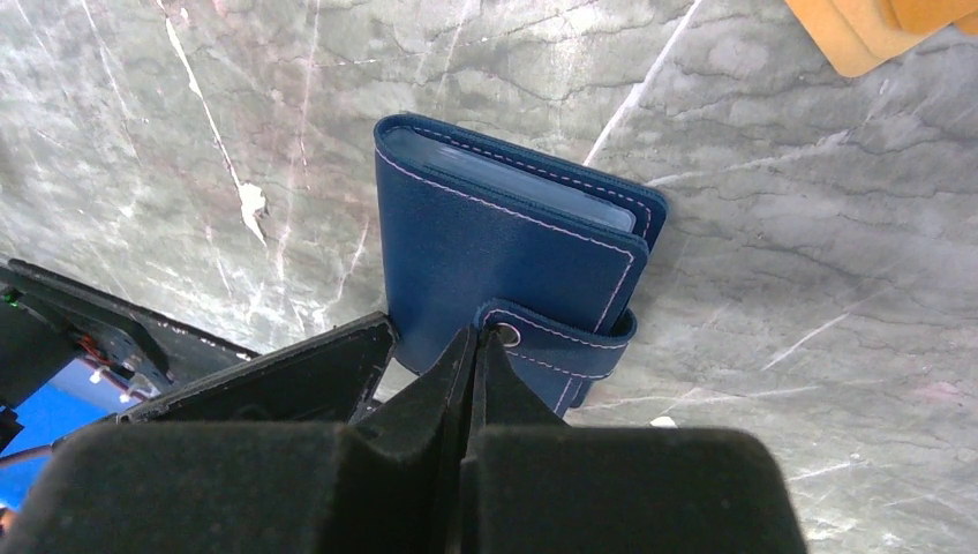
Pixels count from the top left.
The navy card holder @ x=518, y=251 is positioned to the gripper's right.
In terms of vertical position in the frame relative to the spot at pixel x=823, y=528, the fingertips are further up.
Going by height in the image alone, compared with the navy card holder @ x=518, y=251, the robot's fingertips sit lower.
